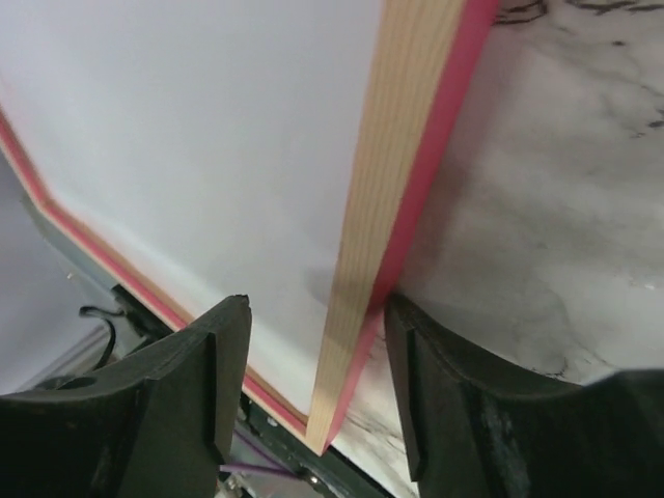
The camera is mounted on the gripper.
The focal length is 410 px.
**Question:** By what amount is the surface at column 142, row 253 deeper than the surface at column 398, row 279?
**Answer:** about 6.0 inches

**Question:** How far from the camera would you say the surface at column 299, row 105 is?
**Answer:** about 4.8 inches

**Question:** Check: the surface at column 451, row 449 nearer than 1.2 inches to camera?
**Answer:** nope

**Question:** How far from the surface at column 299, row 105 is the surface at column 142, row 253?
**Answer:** about 8.7 inches

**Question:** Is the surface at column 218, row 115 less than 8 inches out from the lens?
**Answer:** yep

